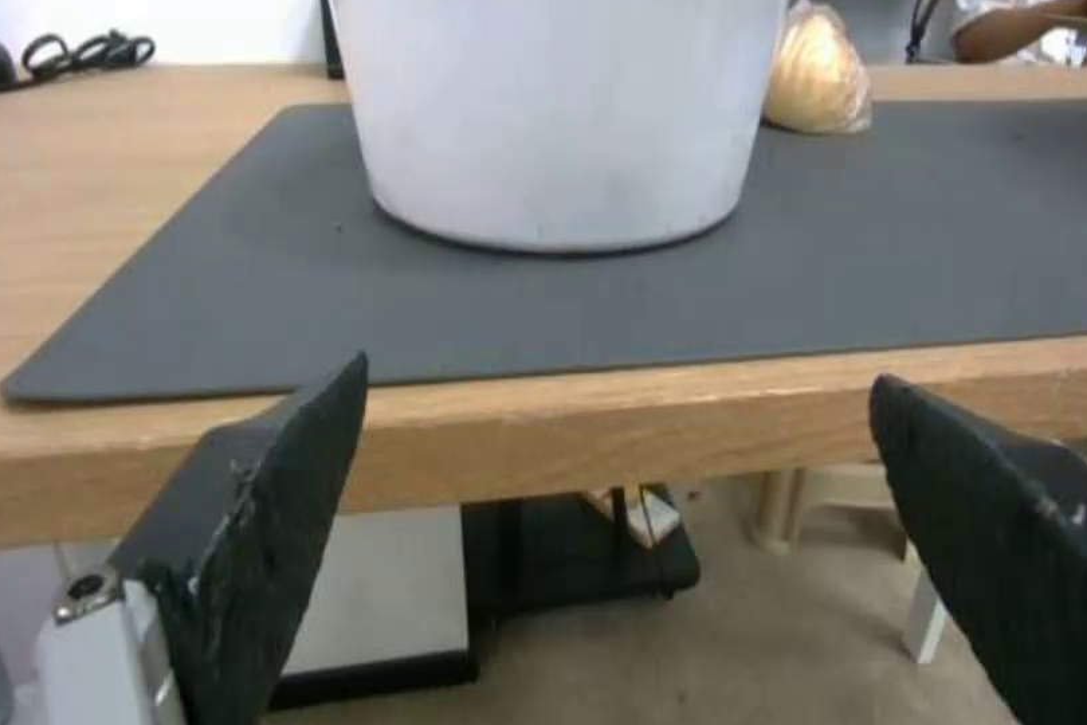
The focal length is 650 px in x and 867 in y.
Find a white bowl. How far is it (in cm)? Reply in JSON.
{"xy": [560, 74], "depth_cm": 24.6}
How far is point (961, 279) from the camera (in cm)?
29.2
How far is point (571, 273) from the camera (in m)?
0.280
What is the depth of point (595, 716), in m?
1.078
